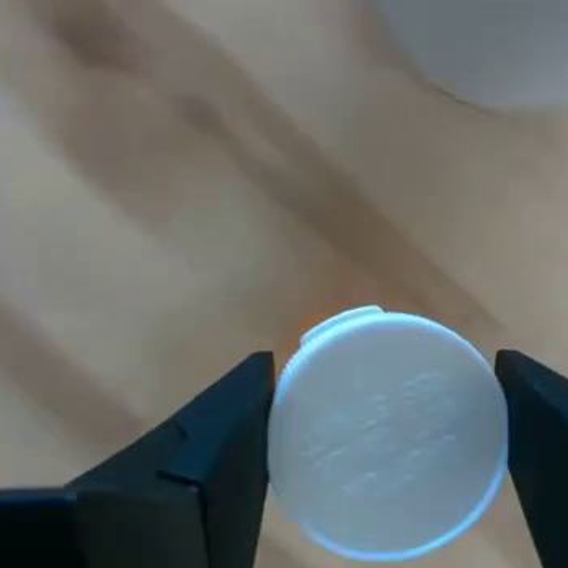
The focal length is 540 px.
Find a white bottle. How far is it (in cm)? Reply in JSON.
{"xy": [490, 57], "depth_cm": 14.9}
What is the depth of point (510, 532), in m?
0.165
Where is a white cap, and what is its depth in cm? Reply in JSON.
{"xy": [389, 410], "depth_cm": 9.0}
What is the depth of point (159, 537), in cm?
5.3
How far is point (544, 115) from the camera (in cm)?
16.4
